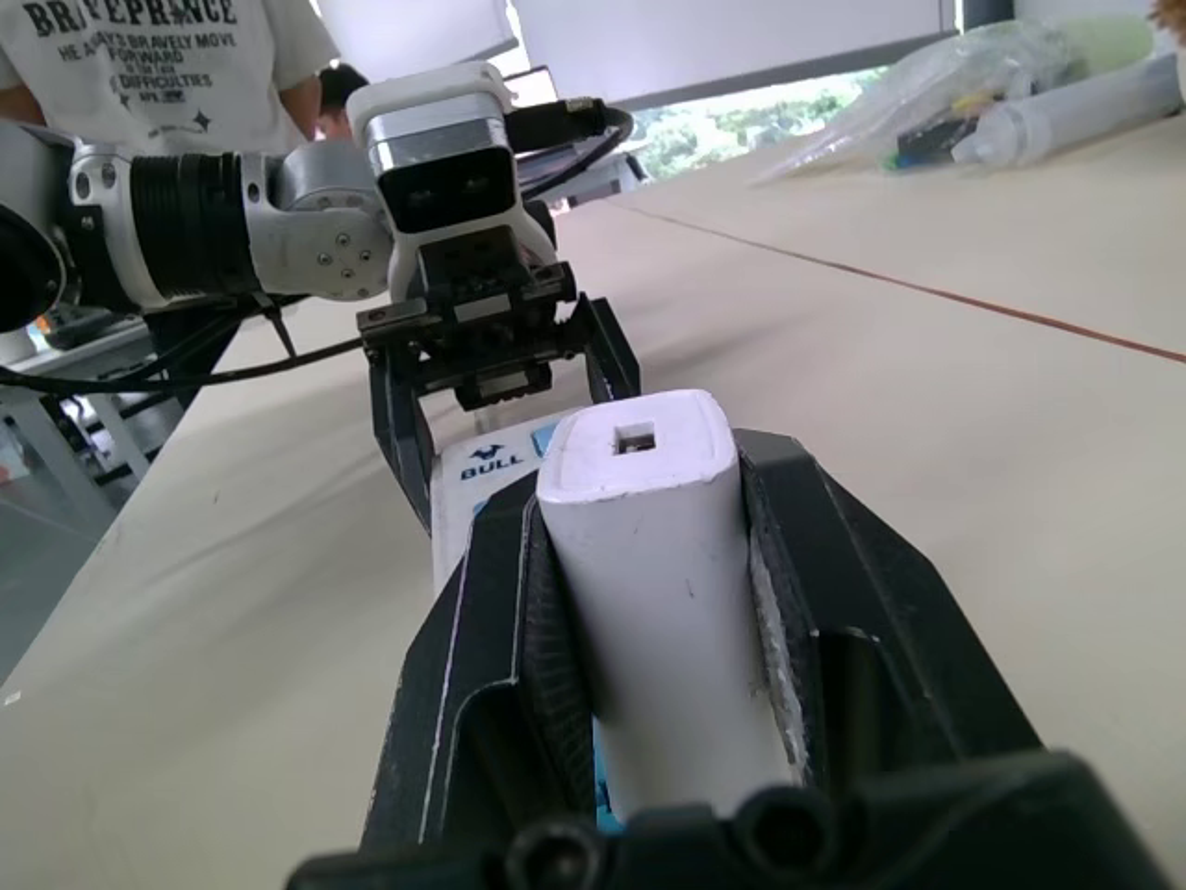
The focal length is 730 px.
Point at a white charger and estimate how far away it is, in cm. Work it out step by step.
Position in the image: (640, 473)
Endpoints: (582, 623), (748, 595)
Apparent span = √((748 - 582)² + (623 - 595)²) = 168 px
Physical span ≈ 1.8 cm
Distance from the camera = focal length × physical span / apparent span = 730 × 1.8 / 168 = 7.8 cm
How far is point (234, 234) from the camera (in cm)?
28.1
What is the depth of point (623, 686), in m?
0.081
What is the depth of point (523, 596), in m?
0.067
